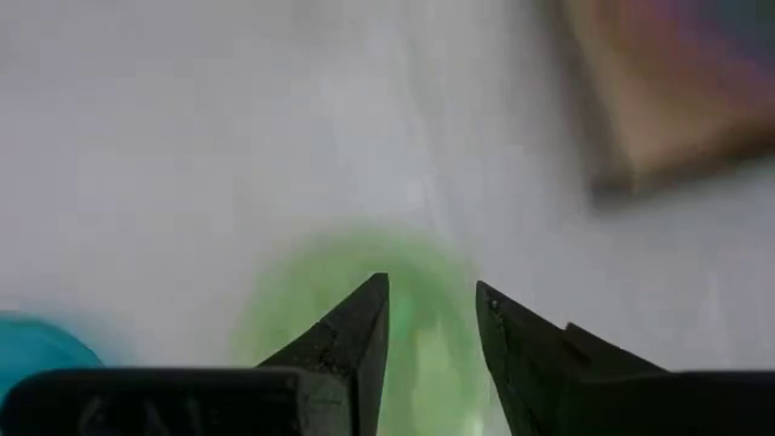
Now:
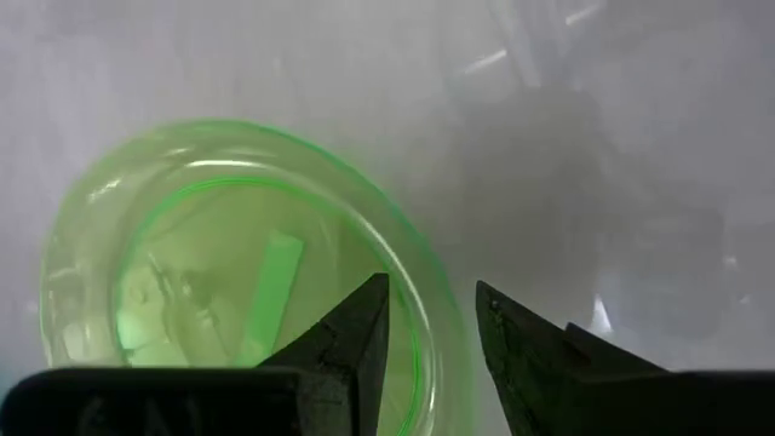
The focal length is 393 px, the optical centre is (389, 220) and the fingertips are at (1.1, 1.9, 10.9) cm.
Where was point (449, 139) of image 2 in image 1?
[505, 264]
